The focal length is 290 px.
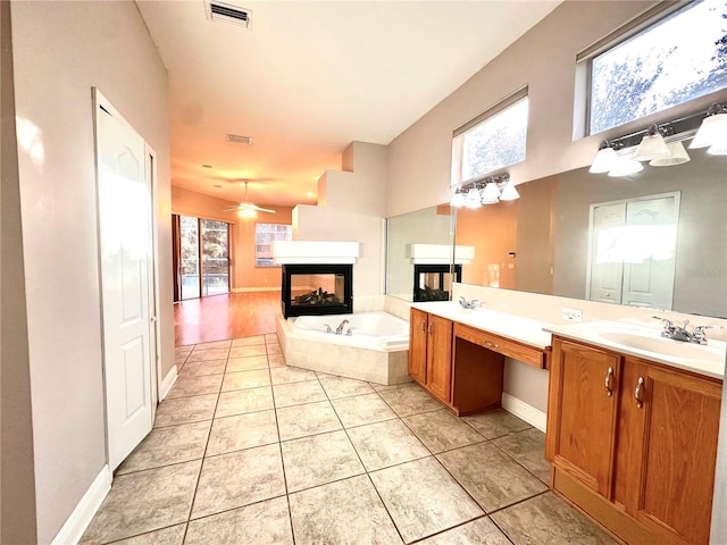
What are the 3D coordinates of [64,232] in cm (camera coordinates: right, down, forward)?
(-133, -18, 130)

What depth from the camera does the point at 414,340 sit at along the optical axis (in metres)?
2.92

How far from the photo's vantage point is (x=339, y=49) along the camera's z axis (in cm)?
246

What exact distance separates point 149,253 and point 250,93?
2.02 m

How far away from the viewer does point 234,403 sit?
2.61 meters

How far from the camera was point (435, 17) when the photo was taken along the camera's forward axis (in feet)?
6.88

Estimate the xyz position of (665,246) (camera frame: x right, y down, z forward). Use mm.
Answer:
(1587, -135, 1535)

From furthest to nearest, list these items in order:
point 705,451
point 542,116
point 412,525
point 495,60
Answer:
point 495,60 → point 542,116 → point 412,525 → point 705,451

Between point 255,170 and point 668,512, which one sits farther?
point 255,170

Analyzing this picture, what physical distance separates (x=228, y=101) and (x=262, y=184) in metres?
3.90

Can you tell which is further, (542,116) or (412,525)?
(542,116)

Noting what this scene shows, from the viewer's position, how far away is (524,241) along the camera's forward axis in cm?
234

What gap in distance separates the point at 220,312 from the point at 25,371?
563 cm

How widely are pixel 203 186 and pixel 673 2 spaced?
803 centimetres

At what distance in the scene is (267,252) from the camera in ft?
31.9

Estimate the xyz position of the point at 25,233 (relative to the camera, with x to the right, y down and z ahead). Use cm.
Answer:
(-124, -14, 107)

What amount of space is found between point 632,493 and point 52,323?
8.41 ft

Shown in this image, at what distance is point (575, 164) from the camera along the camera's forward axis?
192 centimetres

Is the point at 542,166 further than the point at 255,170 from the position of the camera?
No

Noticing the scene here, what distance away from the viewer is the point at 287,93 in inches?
123

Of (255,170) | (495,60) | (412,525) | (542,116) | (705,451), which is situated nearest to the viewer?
(705,451)

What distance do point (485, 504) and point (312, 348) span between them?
2176 millimetres

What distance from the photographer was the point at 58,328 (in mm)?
1253
